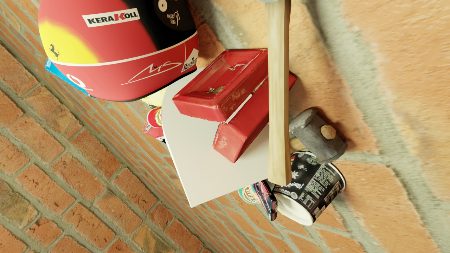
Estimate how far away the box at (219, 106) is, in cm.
55.6
